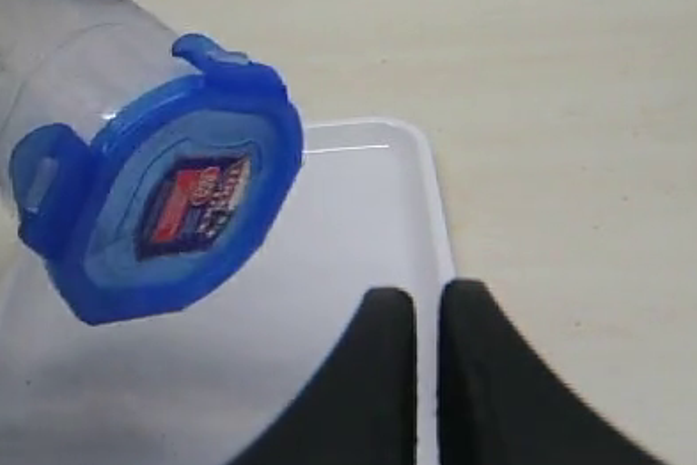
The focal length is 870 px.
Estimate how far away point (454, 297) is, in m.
0.110
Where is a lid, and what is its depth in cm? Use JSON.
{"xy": [103, 222], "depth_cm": 19.8}
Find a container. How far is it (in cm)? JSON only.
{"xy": [139, 144], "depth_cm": 19.2}
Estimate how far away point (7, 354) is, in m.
0.351
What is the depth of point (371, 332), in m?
0.098
